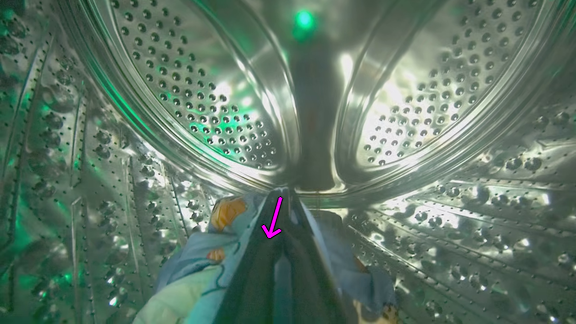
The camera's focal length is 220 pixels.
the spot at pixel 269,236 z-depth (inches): 3
